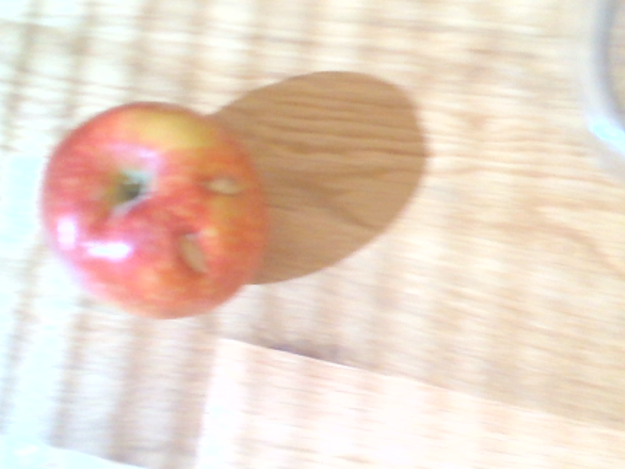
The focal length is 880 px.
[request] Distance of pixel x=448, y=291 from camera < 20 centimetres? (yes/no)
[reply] no
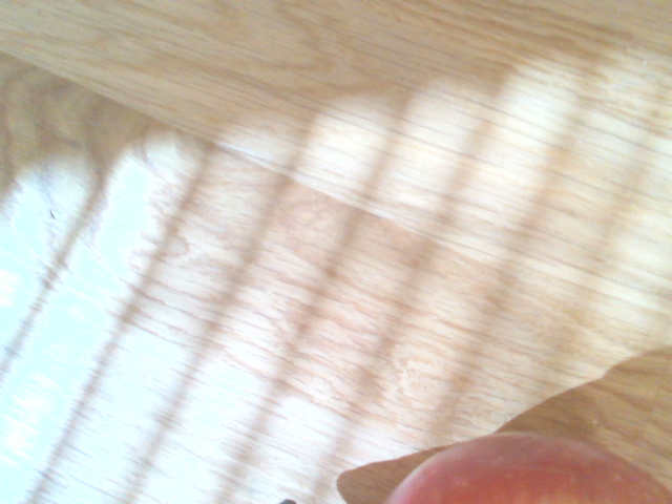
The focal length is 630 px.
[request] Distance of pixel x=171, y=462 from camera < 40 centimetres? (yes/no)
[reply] yes
